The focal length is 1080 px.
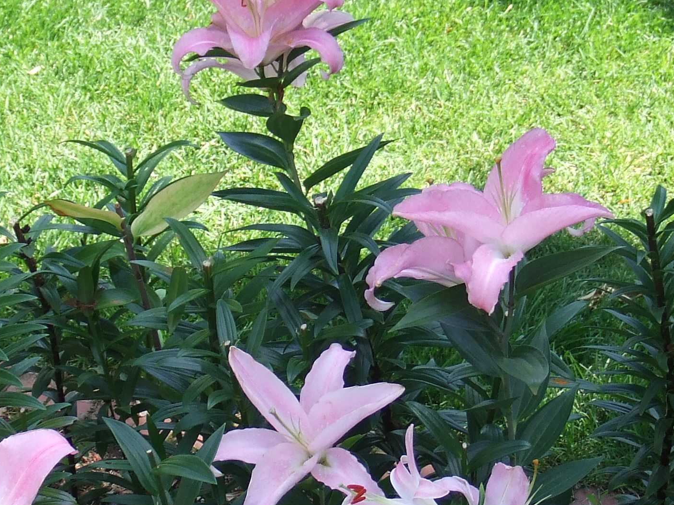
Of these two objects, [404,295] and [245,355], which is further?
[404,295]

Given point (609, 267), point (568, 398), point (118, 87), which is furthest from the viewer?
point (118, 87)

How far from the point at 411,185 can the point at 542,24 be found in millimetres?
1239

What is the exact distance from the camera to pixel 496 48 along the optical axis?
14.4 feet

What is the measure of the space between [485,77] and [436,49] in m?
0.28

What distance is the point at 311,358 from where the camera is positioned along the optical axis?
1674 mm

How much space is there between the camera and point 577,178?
368 cm

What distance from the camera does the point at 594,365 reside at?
284cm

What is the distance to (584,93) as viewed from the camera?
412 cm

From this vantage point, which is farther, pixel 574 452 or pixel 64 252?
pixel 574 452

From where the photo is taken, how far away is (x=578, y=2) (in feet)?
15.2

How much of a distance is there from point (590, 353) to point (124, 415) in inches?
56.1

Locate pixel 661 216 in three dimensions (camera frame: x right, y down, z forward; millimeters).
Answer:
(531, -58, 1848)

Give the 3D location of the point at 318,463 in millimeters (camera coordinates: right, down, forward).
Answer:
(-22, 251, 1283)

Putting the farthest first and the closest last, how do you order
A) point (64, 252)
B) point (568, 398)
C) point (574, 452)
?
point (574, 452) > point (64, 252) > point (568, 398)

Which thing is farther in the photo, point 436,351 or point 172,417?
point 436,351

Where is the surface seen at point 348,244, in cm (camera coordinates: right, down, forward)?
(2, -1, 175)

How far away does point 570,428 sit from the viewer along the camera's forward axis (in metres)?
2.64

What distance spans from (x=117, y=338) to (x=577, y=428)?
3.98 feet

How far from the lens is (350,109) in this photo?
4046mm

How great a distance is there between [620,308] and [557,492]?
1.62m

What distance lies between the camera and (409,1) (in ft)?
15.4

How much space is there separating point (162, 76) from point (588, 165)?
1.64 m
